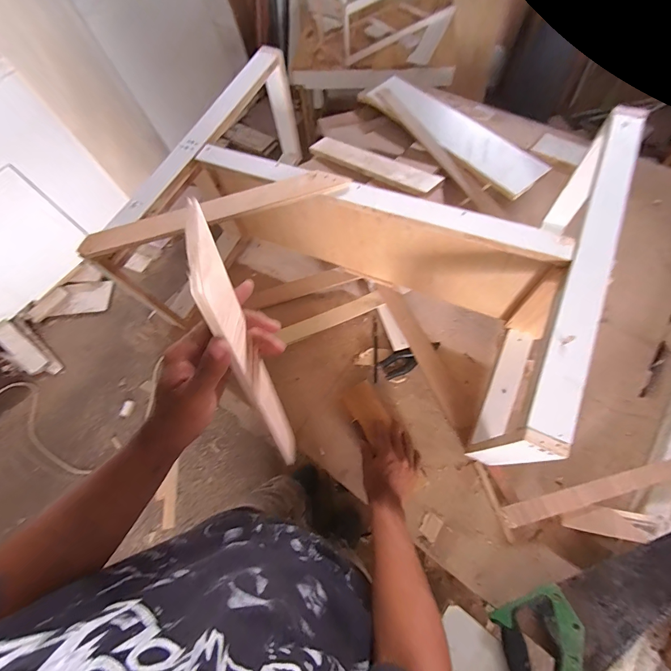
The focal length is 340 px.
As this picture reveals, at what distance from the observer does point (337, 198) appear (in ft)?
1.911

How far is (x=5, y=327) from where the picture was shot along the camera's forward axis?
1.562m

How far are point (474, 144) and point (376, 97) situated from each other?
1.050 feet

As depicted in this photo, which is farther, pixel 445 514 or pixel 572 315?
pixel 445 514

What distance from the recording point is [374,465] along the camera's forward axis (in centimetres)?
60.9

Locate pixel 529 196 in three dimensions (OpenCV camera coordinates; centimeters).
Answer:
(52.1, -37.3, 91.0)

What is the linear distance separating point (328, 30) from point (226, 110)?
4.107 ft

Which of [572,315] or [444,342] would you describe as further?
[444,342]

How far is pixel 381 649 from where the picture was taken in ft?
1.253

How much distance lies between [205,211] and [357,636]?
0.636 m

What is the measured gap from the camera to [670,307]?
755mm

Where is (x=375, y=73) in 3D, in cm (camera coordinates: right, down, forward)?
(17.7, -116.1, 150.0)

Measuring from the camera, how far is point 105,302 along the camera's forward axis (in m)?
1.679

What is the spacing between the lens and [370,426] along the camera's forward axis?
0.680 meters

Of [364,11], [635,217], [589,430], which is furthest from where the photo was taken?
[364,11]

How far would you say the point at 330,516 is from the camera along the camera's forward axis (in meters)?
1.280

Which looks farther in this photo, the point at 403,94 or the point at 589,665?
the point at 403,94

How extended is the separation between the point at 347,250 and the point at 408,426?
15.89 inches

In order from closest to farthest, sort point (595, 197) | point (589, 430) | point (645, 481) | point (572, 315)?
point (572, 315) < point (595, 197) < point (645, 481) < point (589, 430)

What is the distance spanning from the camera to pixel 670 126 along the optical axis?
168.4 cm

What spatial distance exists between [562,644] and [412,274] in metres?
0.660

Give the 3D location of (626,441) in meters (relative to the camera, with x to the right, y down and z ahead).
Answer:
(0.572, 0.208, 0.665)

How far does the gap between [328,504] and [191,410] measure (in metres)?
1.172
